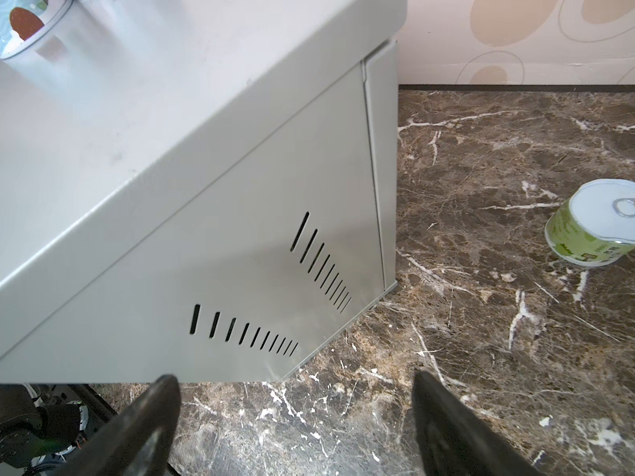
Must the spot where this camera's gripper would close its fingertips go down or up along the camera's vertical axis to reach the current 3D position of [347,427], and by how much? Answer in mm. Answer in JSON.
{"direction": "down", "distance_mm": 171}

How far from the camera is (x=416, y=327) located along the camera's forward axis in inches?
14.43

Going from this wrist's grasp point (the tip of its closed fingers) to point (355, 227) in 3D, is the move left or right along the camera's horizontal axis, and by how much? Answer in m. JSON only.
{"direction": "right", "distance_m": 0.035}

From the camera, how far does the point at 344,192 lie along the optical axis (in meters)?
0.155

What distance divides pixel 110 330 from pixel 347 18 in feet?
0.497

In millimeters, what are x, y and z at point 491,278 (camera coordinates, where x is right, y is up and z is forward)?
(225, -49, 370)

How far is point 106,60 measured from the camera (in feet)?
0.395

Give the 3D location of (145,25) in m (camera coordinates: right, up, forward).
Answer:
(-0.085, 0.098, 0.124)

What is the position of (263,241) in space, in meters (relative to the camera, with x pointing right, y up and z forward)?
(-0.029, -0.002, 0.140)

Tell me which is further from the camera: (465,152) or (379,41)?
(465,152)

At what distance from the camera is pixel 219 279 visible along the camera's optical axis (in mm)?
139

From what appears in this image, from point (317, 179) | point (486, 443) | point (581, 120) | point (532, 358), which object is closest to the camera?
point (486, 443)

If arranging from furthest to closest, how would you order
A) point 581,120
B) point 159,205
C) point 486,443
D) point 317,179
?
point 581,120, point 317,179, point 159,205, point 486,443

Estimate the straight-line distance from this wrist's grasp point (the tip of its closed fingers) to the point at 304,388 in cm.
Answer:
30.9

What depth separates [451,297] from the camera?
1.219 ft

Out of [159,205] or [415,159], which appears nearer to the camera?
[159,205]

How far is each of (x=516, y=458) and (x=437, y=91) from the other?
0.578 meters

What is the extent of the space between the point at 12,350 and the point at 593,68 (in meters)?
0.715

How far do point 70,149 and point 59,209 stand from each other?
29 millimetres

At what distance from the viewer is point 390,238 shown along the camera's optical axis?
9.98 inches

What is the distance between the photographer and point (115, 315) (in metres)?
0.110

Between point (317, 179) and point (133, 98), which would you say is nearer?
point (133, 98)

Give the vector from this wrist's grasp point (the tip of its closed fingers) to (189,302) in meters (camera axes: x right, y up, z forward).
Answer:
(-0.059, 0.018, 0.042)

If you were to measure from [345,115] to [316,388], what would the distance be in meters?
0.345

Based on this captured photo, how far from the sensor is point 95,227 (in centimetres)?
8.0

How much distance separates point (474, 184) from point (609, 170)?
156 millimetres

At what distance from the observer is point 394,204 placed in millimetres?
209
